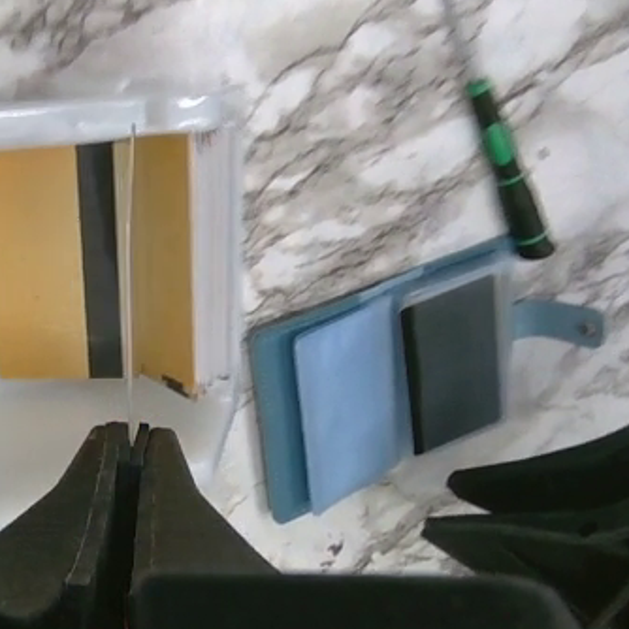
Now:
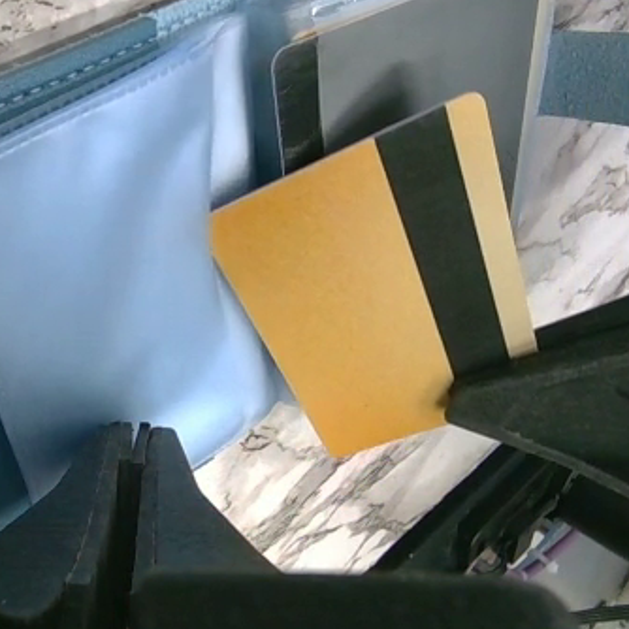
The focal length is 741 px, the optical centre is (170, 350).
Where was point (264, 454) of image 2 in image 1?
[386, 490]
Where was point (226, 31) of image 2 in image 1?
[381, 301]
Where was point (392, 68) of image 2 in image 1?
[444, 316]
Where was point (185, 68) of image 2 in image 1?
[366, 313]
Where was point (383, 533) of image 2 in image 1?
hidden
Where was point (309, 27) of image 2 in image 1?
[411, 301]
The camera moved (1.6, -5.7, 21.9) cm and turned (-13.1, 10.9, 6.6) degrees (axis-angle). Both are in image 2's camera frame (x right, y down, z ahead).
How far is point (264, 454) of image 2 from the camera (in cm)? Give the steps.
Same point in image 1: (386, 490)
Lens distortion: small
Corrected for the turn = (386, 490) rotated by (13.1, -10.9, -6.6) degrees = (242, 300)
Parallax in y = 300 − 454 = -154 px
Pixels from centre = 300 − 350 = -50 px
Depth = (focal length × move down − pixels from centre × move ahead) / parallax = (741 × (-5.7) − (-50) × 21.9) / (-154) = (-4223.7 − (-1095)) / (-154) = -3128.7 / (-154) = 20.3 cm
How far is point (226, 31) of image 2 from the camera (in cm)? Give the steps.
Same point in image 1: (381, 301)
Lens distortion: small
Corrected for the turn = (381, 301) rotated by (13.1, -10.9, -6.6) degrees = (224, 113)
Parallax in y = 113 − 31 = 82 px
Pixels from centre = 113 − 350 = -237 px
Depth = (focal length × move down − pixels from centre × move ahead) / parallax = (741 × (-5.7) − (-237) × 21.9) / 82 = (-4223.7 − (-5190.3)) / 82 = 966.6 / 82 = 11.8 cm
